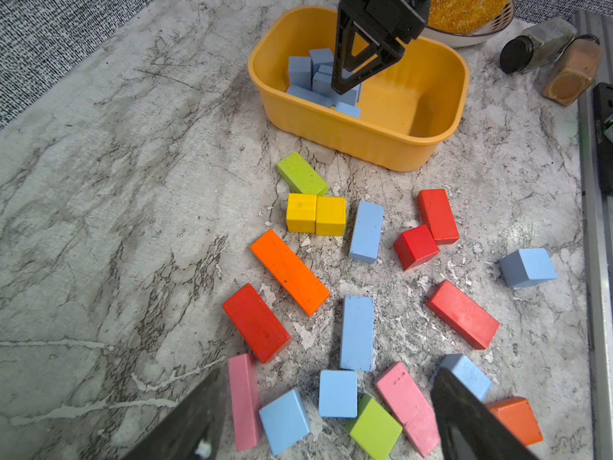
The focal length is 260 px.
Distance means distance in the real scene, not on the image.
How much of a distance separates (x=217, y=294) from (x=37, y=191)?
23.0 cm

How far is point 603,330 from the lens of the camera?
229mm

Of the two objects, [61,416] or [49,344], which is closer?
[61,416]

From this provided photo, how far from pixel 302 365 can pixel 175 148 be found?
10.72 inches

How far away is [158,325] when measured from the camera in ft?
0.798

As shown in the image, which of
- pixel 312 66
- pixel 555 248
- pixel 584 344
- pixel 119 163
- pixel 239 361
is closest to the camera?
pixel 239 361

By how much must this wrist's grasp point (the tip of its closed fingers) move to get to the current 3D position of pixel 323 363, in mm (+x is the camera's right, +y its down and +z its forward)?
(8, 60, 133)

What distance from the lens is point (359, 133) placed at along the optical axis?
0.268 metres

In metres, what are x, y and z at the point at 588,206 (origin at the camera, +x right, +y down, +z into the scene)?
(0.341, -0.027, 0.286)

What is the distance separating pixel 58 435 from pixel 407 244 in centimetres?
32.0

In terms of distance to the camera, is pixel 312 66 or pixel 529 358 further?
pixel 312 66

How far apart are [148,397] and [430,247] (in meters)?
0.274

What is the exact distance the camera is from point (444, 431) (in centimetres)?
7.4

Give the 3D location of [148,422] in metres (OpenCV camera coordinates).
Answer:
(-0.125, 0.144, 0.214)

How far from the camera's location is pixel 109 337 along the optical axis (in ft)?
0.789

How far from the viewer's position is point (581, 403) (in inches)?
8.19

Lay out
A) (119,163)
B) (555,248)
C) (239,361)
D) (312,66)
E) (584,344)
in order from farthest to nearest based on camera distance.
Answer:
(312,66), (119,163), (555,248), (584,344), (239,361)

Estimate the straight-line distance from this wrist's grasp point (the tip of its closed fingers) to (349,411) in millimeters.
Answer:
123

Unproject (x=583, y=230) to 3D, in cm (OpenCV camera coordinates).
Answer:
(32.0, 0.0, 27.3)

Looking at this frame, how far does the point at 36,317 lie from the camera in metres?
0.248

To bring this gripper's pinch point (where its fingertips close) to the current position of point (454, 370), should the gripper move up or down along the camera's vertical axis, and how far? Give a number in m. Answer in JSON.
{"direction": "down", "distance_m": 0.054}

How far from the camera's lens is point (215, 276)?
0.260 m

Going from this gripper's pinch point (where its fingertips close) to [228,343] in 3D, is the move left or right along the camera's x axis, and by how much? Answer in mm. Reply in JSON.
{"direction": "left", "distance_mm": 76}

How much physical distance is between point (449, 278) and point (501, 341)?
68 mm

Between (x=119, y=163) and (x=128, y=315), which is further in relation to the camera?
(x=119, y=163)

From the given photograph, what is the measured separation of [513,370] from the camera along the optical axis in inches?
8.65

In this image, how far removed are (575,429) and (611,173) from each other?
0.940ft
